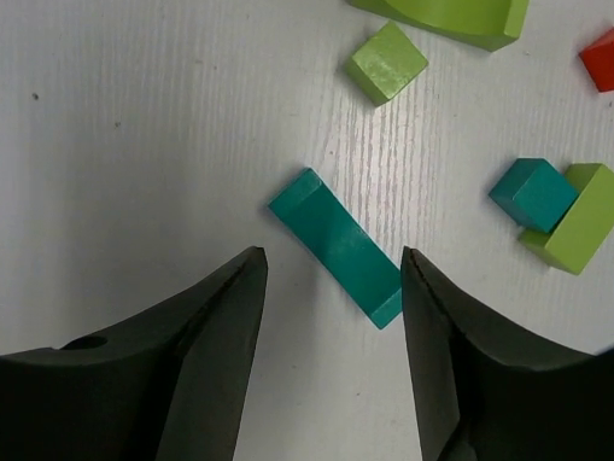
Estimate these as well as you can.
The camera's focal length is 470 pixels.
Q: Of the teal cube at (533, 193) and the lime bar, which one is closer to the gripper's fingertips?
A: The teal cube
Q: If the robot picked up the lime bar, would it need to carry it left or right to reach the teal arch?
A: Left
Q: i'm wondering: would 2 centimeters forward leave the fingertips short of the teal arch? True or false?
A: True
